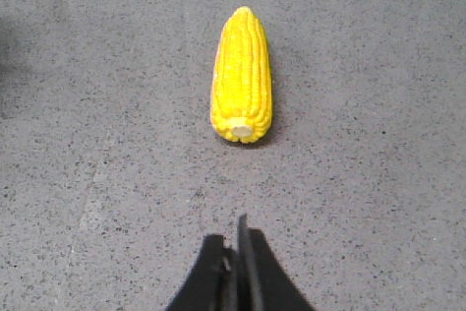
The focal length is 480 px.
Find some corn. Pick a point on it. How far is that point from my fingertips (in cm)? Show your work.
Where the fingertips would meet: at (238, 270), depth ≈ 11.7 cm
Corn: at (241, 114), depth ≈ 37.9 cm
Forward = object depth - fingertip depth = 37.9 - 11.7 = 26.2 cm
Right of the fingertips ≈ 0.9 cm
Down from the fingertips ≈ -5.0 cm
Total distance = √(forward² + right² + down²) = √(26.2² + 0.9² + (-5.0)²) = 26.7 cm
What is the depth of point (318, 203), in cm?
36.5
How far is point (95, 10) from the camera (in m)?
0.553
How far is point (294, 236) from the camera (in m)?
0.344
